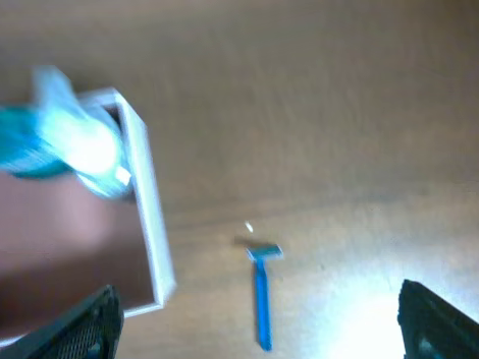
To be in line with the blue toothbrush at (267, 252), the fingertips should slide 2.1 cm to the right.
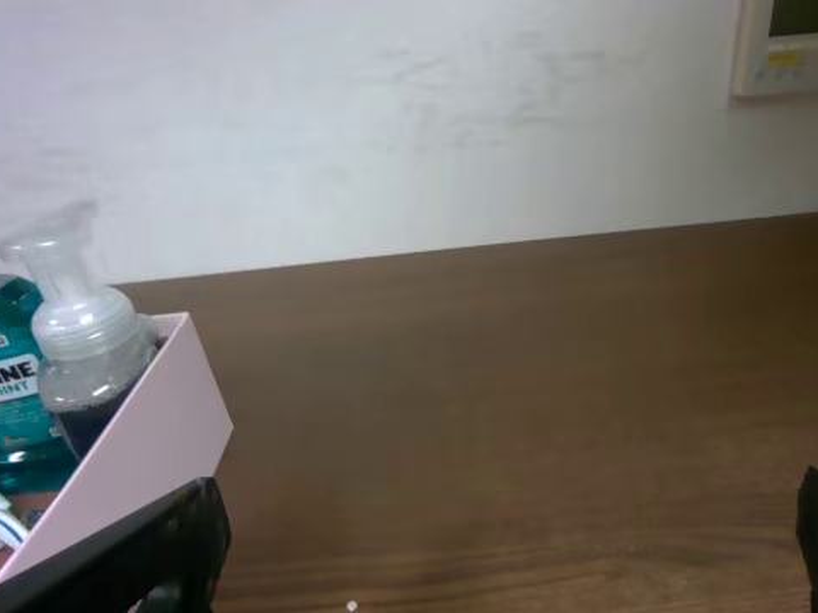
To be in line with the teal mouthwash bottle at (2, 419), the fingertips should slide 27.3 cm to the left.
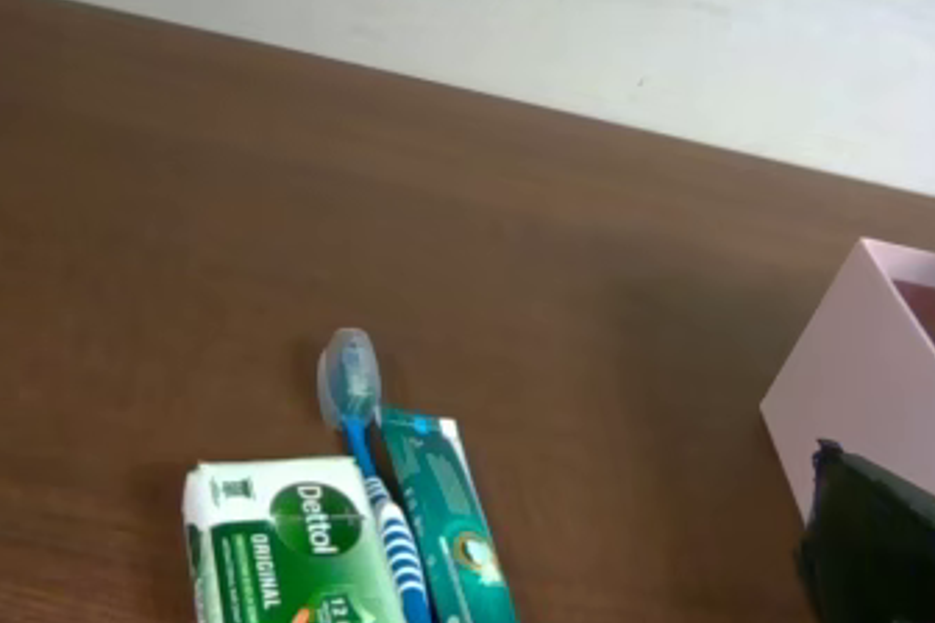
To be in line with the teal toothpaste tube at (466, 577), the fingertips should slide 2.7 cm to the right.
